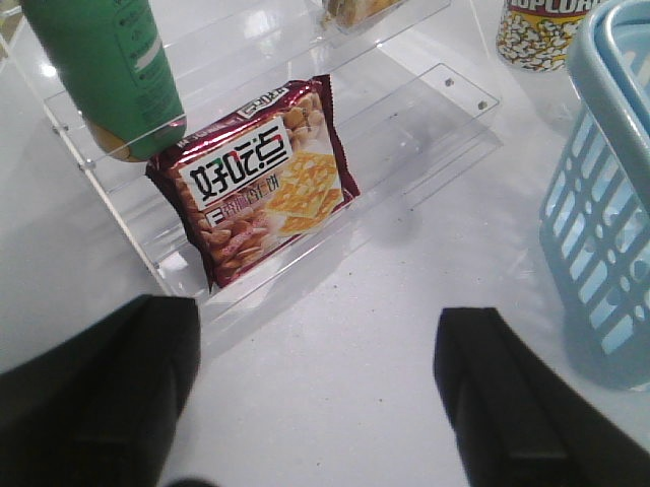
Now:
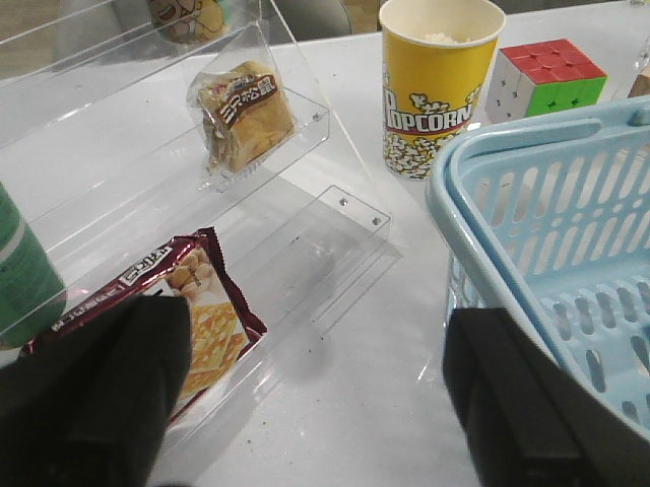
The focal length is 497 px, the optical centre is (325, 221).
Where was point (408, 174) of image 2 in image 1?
[522, 63]
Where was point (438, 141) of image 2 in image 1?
[565, 26]
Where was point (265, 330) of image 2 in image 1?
[358, 193]
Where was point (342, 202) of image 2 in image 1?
[448, 82]
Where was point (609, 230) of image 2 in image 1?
out of view
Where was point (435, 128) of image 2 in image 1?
[566, 9]
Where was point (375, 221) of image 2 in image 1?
[480, 105]
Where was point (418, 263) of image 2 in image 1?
[519, 153]
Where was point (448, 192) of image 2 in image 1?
[597, 50]
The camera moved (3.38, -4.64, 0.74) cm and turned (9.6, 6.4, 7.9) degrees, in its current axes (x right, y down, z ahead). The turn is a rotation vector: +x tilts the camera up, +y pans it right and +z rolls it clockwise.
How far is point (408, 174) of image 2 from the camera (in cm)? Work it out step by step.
Same point in image 1: (522, 63)
Lens distortion: small
Without the rotation = (522, 63) rotated by (-9.6, -6.4, -7.9) degrees = (438, 135)
Disparity in y = 135 - 174 = -39 px
Pixels from centre = 135 - 221 = -86 px
Depth = (focal length * move down - pixels from centre * move ahead) / disparity = (497 * (-4.64) - (-86) * 0.74) / (-39) = (-2306.08 - (-63.64)) / (-39) = -2242.44 / (-39) = 57.5 cm
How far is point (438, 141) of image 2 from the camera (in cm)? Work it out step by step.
Same point in image 1: (565, 26)
Lens distortion: small
Without the rotation = (565, 26) rotated by (-9.6, -6.4, -7.9) degrees = (469, 99)
Disparity in y = 99 - 141 = -42 px
Pixels from centre = 99 - 221 = -122 px
Depth = (focal length * move down - pixels from centre * move ahead) / disparity = (497 * (-4.64) - (-122) * 0.74) / (-42) = (-2306.08 - (-90.28)) / (-42) = -2215.8 / (-42) = 52.8 cm
